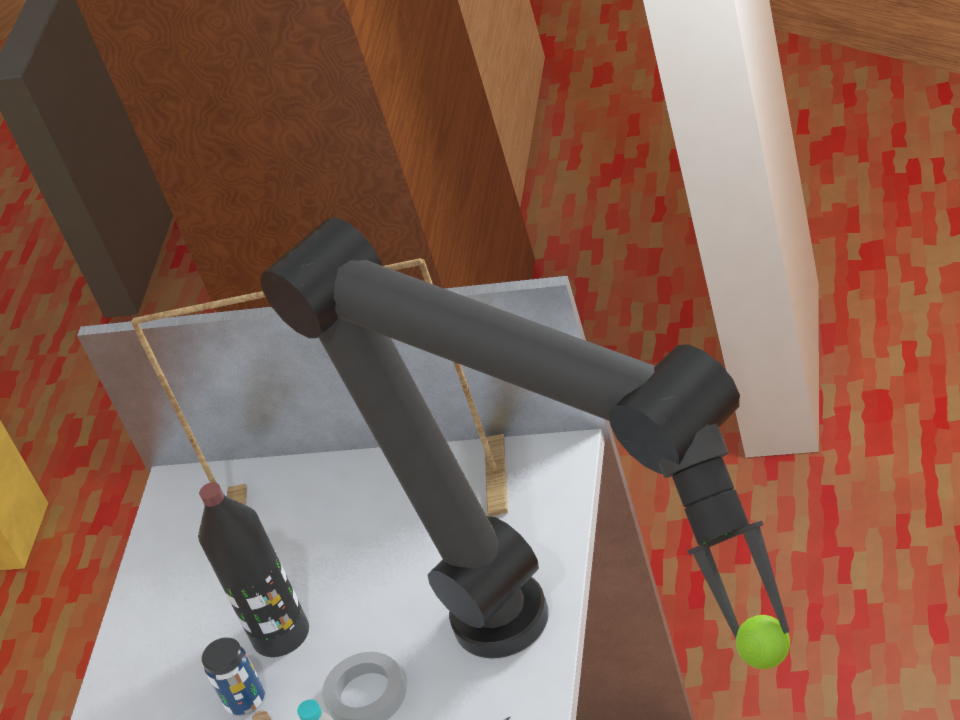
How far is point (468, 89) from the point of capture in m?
4.118

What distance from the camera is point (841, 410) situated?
4003 mm

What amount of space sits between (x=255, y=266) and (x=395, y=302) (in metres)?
1.462

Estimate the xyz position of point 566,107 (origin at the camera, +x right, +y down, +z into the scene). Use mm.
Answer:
(218, -636, 4986)

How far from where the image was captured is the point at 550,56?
16.952 ft

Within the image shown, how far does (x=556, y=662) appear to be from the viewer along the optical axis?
271.7 centimetres

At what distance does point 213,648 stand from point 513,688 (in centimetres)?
42.0

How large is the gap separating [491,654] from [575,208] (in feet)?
6.895

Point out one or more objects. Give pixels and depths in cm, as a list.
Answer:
- jar (232, 676): 272.5 cm

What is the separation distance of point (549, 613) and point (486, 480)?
282mm

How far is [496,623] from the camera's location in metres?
2.737

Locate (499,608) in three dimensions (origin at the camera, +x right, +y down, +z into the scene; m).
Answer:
(0.027, 0.339, 2.696)

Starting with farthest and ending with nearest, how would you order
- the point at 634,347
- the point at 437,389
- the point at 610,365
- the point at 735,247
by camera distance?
the point at 634,347
the point at 735,247
the point at 437,389
the point at 610,365

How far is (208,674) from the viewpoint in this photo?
107.70 inches

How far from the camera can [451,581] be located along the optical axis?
266.6 centimetres

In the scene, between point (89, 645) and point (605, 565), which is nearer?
point (605, 565)

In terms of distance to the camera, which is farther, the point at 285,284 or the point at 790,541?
the point at 790,541

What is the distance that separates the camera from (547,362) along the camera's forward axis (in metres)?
2.319
